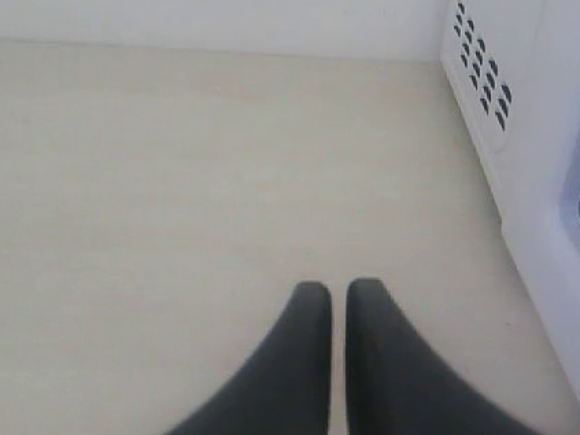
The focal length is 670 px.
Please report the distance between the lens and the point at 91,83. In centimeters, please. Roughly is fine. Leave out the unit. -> 59
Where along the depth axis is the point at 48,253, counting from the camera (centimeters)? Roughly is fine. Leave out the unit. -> 41
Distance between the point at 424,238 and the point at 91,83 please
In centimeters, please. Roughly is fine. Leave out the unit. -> 33
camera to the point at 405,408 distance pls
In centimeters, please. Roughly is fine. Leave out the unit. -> 8
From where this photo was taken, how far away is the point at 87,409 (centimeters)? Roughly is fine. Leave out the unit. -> 32
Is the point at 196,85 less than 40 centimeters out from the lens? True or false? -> False.
